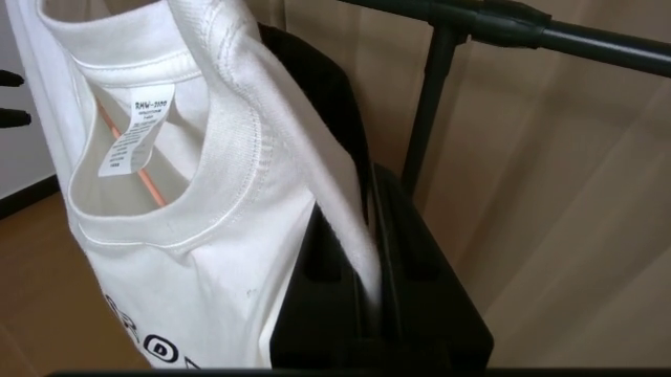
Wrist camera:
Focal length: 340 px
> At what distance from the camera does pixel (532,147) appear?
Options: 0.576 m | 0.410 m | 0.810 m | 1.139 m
0.576 m
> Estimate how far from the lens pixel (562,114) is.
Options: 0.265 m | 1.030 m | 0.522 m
0.522 m
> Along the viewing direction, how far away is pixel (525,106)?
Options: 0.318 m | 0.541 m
0.541 m
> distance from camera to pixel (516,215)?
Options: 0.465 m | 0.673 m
0.673 m
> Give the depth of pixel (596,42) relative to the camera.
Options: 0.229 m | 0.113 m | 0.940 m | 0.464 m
0.229 m
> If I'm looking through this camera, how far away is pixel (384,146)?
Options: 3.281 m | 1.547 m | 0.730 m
0.730 m
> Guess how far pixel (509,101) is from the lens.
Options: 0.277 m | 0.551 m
0.551 m
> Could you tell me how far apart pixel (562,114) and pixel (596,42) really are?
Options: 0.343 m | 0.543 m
0.343 m
